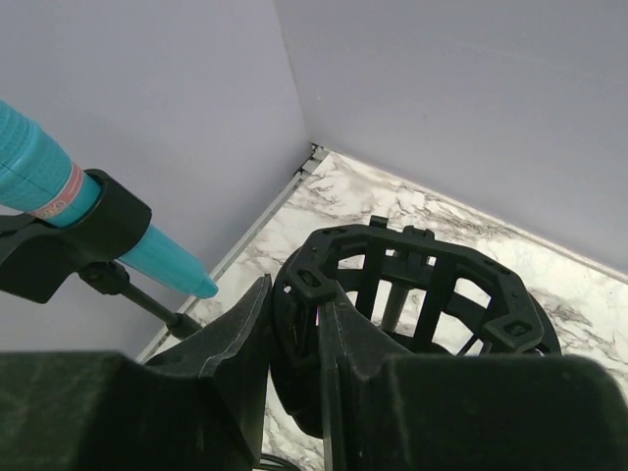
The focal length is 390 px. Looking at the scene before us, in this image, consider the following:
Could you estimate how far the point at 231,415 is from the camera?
0.064 metres

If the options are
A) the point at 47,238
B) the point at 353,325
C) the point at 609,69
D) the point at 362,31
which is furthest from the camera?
the point at 362,31

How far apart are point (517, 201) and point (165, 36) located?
45.9 centimetres

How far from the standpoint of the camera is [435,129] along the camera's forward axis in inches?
19.31

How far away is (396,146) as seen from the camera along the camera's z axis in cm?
56.3

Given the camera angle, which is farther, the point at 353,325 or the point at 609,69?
the point at 609,69

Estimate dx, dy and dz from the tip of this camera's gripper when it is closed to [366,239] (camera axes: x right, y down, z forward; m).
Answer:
(0.029, -0.019, 0.025)

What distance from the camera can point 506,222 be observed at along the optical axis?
535 mm

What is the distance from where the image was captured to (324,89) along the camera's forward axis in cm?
56.3

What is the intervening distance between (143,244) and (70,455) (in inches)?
9.86

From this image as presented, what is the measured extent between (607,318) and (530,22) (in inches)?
13.58

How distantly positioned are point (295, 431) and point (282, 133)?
43.2 cm

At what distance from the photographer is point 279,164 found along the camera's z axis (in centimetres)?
64.9

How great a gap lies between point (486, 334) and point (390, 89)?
16.77 inches

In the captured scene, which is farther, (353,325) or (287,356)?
(287,356)

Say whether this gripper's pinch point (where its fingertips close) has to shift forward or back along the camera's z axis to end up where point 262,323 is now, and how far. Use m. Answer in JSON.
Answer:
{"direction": "back", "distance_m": 0.044}

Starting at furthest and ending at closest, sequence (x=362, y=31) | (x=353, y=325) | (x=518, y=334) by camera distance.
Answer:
(x=362, y=31) → (x=518, y=334) → (x=353, y=325)

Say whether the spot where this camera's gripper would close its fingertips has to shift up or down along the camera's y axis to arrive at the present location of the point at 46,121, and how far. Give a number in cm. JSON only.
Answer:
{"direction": "up", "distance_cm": 12.4}

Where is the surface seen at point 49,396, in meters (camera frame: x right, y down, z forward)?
(-0.022, 0.013, 0.031)

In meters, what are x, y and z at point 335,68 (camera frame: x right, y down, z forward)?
(0.025, -0.231, 0.513)

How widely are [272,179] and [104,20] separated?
0.345 meters

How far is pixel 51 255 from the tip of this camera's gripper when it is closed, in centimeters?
17.6

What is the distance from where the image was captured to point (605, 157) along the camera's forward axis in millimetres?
376

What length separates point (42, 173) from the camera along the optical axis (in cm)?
18.9

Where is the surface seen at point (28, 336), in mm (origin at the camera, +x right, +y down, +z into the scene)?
(-313, 104, 413)

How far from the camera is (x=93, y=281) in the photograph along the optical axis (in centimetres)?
27.5

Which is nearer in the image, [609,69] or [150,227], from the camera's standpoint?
[150,227]
